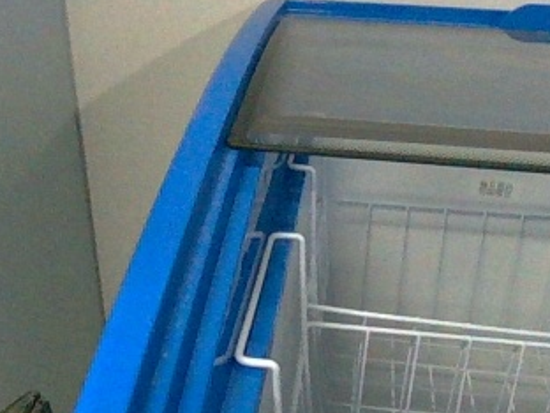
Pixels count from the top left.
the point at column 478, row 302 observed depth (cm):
77.1
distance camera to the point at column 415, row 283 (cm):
77.0
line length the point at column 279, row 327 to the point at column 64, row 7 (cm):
52.7
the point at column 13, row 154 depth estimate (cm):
67.9
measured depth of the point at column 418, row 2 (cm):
72.7
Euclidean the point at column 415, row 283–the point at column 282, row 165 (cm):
31.2
